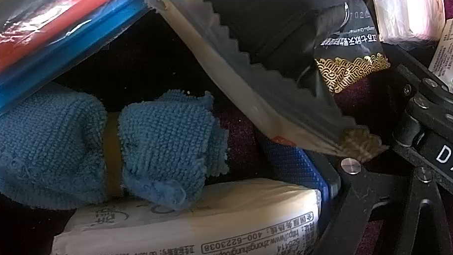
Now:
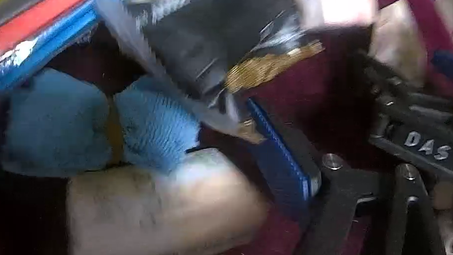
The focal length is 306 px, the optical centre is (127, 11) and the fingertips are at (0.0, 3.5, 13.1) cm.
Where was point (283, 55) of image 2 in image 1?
[353, 61]
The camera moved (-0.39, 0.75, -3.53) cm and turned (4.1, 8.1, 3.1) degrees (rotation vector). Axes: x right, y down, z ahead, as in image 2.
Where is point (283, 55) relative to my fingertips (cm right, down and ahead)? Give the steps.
Same point in image 1: (353, 61)
Lens distortion: too large to triangulate
Depth by eye ≈ 15.2 cm
Right of the camera ≈ 8.6 cm
Down from the camera ≈ 2.4 cm
Offset = (right, down, depth) - fingertips = (8.6, 2.4, 15.2) - (0.0, 3.5, 13.1) = (8.6, -1.1, 2.1) cm
Between the fingers? no
